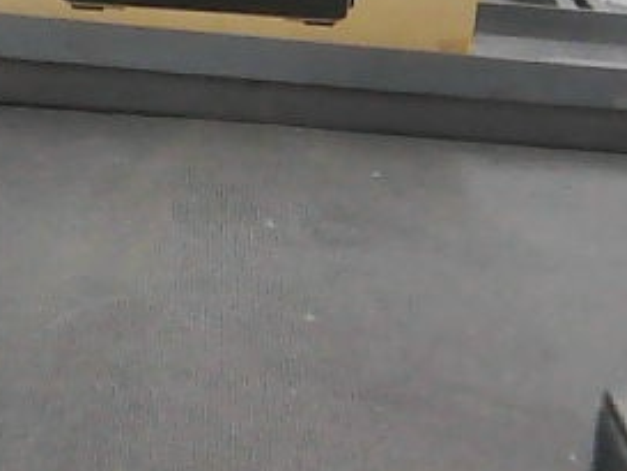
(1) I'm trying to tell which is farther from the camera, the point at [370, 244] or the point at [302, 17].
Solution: the point at [302, 17]
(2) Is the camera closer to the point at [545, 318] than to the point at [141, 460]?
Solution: no
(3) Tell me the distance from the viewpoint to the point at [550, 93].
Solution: 94.0 cm
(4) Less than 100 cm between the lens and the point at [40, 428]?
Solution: yes
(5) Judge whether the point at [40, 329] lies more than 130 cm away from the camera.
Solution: no
